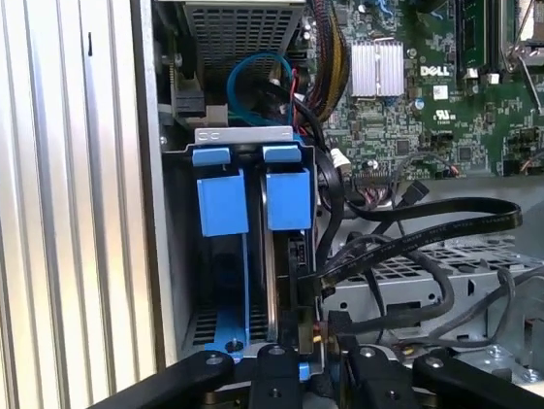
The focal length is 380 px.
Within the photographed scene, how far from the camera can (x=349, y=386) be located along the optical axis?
0.113 metres

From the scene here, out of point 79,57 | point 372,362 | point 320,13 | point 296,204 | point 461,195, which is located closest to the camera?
point 372,362

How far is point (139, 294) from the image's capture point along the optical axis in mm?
325

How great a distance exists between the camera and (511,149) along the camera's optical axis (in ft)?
1.095

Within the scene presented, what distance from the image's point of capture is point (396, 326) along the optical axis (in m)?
0.232

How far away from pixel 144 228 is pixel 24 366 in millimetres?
148

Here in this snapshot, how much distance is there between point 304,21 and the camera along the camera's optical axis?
0.293m

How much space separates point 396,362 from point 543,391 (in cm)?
13.0

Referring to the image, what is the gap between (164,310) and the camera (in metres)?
0.162

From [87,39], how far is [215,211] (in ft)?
0.743

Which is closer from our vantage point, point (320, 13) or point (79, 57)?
point (320, 13)

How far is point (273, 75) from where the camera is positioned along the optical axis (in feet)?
0.859

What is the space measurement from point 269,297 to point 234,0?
0.133 metres

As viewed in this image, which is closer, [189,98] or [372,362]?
[372,362]

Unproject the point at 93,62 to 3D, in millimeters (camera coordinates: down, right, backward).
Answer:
(-113, -143, -309)

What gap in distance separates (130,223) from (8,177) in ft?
0.325

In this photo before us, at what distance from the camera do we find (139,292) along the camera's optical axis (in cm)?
32.5

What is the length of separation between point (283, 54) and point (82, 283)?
9.50 inches

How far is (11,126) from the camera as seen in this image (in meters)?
0.303

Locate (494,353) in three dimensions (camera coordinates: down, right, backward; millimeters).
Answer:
(90, 135, -226)

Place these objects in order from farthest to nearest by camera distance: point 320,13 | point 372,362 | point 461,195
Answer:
point 461,195, point 320,13, point 372,362

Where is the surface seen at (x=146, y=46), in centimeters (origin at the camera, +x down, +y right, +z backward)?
(-6.2, -4.9, -15.2)

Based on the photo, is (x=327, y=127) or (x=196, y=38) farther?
(x=327, y=127)
